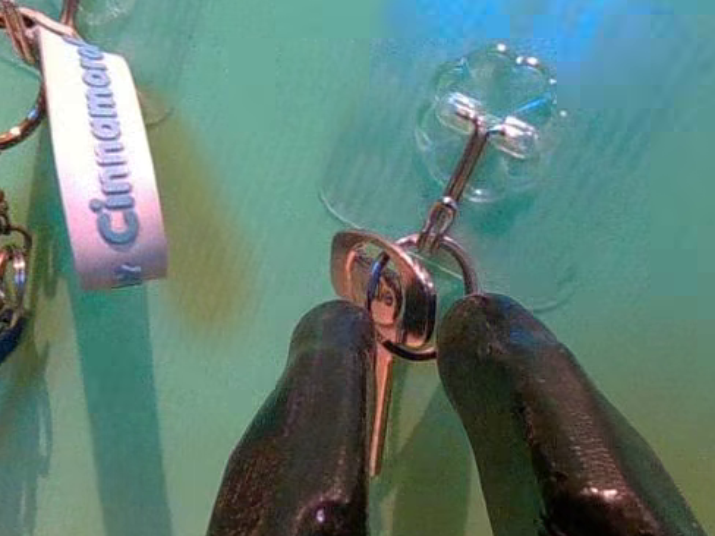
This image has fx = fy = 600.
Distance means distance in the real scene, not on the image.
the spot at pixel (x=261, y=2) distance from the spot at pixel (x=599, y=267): 8.2 centimetres
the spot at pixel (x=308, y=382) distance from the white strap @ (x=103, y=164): 5.1 centimetres
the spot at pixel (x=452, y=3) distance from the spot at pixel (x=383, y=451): 8.6 centimetres
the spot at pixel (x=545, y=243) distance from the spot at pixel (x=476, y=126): 2.4 centimetres
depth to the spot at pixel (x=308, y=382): 7.6 centimetres
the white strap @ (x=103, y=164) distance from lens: 9.6 centimetres
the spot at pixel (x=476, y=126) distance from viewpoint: 10.7 centimetres
